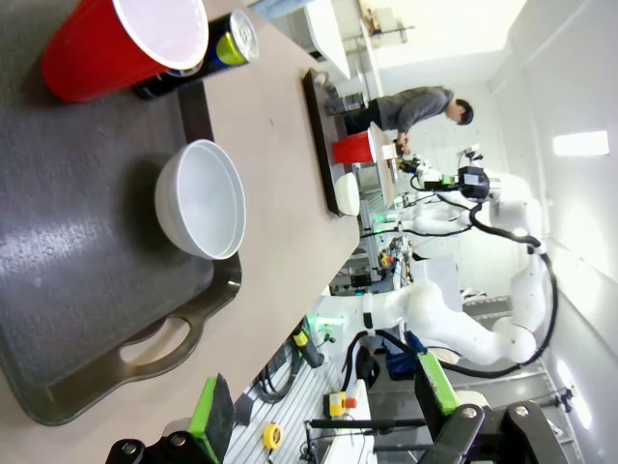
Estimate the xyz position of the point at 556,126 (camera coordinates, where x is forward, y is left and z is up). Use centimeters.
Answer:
(296.0, -278.2, 123.4)

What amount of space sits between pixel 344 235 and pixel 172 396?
2.489ft

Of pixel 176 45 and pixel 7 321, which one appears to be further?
pixel 176 45

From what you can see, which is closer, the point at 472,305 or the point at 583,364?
the point at 583,364

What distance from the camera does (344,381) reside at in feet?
4.432

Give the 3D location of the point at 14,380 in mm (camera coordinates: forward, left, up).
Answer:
(156, 184, -90)

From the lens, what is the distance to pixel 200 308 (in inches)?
13.73

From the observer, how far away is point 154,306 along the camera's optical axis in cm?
30.9

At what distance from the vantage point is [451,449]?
71 mm

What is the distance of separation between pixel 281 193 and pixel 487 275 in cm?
444.3

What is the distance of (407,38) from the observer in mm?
4288

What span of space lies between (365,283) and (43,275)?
2.679 metres

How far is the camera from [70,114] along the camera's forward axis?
230 mm

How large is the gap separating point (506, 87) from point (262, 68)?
4.734 m

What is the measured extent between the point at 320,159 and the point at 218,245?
1.944ft

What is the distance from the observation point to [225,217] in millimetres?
376

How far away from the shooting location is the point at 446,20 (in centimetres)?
392.8

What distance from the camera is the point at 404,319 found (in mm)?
1012

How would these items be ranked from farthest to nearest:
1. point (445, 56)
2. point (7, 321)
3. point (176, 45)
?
point (445, 56)
point (176, 45)
point (7, 321)

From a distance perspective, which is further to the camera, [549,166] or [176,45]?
[549,166]

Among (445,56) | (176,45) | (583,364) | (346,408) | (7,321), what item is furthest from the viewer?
(445,56)

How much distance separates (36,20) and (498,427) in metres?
0.370

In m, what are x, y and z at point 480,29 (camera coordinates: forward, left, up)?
(3.749, -2.451, 2.872)
